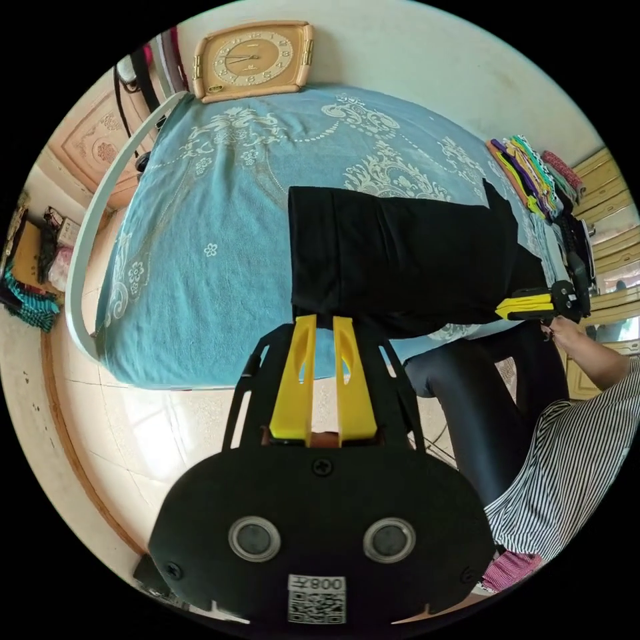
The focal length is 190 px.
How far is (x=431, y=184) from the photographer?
18.58 inches

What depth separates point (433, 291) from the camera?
369mm

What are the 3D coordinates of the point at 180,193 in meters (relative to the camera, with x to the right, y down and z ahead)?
(-0.388, -0.361, 0.345)

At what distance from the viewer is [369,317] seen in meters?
0.355

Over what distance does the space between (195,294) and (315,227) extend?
0.904 ft

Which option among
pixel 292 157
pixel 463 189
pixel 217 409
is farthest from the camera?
pixel 217 409

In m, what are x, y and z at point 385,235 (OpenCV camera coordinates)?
(0.130, -0.186, 0.352)

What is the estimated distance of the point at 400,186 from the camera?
44.6 centimetres

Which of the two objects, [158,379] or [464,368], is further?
[464,368]

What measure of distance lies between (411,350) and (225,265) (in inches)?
17.95

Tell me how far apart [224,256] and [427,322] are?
45.7 centimetres

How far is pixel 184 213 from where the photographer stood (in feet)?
1.131

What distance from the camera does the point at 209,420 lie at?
1.072m

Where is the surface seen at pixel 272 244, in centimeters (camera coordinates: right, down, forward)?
(-10.6, -17.2, 37.0)

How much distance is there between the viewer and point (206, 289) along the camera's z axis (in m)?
0.341

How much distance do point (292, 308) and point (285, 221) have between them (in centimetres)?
20.3

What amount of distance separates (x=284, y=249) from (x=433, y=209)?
1.406 feet

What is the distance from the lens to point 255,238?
0.366m

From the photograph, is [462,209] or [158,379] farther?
[462,209]

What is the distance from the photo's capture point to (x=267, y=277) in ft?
1.186

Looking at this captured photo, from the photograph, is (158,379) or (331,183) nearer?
(158,379)

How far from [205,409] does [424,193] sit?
1631 mm

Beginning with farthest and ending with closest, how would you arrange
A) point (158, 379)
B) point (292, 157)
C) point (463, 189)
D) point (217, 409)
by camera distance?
point (217, 409) > point (463, 189) > point (292, 157) > point (158, 379)
